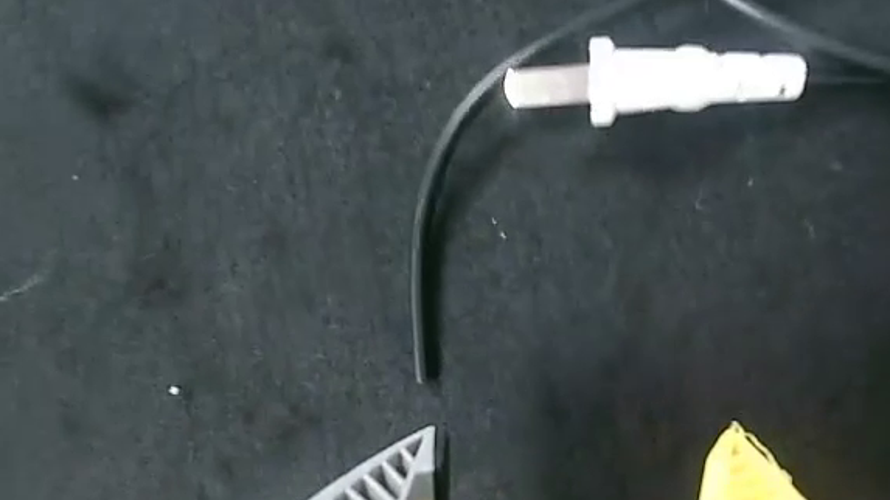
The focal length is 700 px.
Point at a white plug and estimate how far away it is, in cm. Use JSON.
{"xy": [688, 76], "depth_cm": 13.1}
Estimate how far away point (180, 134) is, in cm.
18.2
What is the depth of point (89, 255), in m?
0.187
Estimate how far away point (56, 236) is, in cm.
19.1
